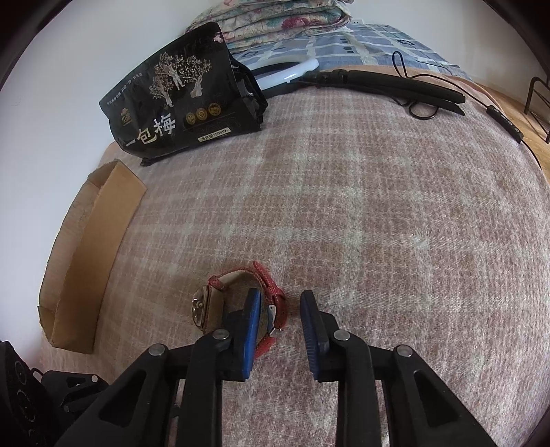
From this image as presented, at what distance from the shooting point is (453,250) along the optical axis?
106 mm

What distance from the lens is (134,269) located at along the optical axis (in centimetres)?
19.1

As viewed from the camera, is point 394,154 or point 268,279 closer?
point 268,279

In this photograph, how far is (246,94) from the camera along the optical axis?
0.196 m

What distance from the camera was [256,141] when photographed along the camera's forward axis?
0.725ft

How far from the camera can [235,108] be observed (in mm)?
201

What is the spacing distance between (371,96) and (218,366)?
1.008ft

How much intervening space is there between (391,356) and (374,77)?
11.77 inches

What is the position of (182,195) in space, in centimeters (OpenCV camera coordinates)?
(-10.6, -4.9, 21.6)

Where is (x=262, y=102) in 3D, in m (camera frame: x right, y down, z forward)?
(-0.019, -0.179, 0.236)

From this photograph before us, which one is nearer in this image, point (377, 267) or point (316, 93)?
point (377, 267)

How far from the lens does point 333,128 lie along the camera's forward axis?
0.194 metres

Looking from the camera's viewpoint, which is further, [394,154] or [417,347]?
[394,154]

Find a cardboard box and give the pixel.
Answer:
(93,254)

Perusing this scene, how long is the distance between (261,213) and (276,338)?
95mm

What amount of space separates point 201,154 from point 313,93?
17.7 centimetres

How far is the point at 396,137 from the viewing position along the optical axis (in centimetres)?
16.5

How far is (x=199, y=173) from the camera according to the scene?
0.735 ft

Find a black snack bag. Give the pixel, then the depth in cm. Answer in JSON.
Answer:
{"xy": [179, 103], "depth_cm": 20.3}
